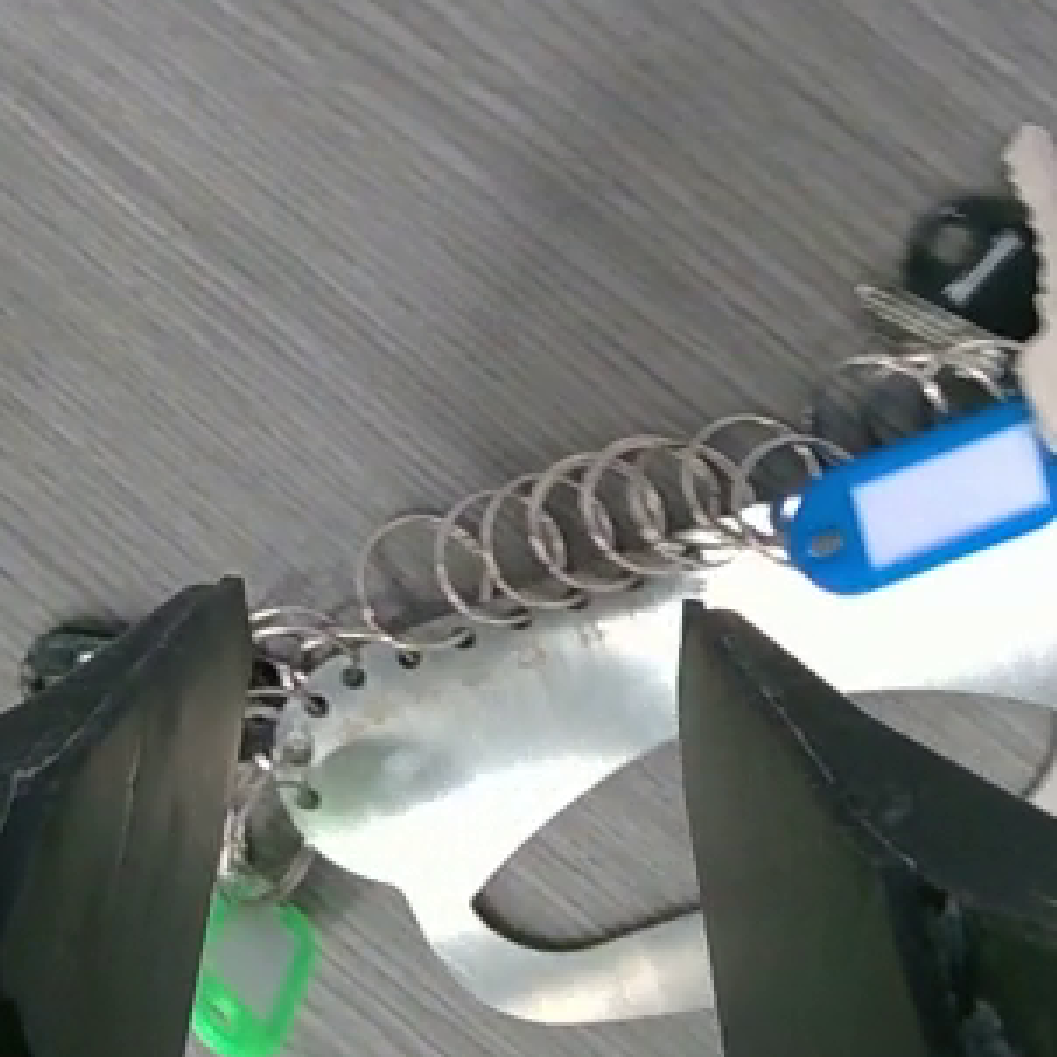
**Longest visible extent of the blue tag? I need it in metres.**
0.043

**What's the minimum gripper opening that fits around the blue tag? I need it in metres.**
0.020

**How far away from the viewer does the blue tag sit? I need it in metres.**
0.208

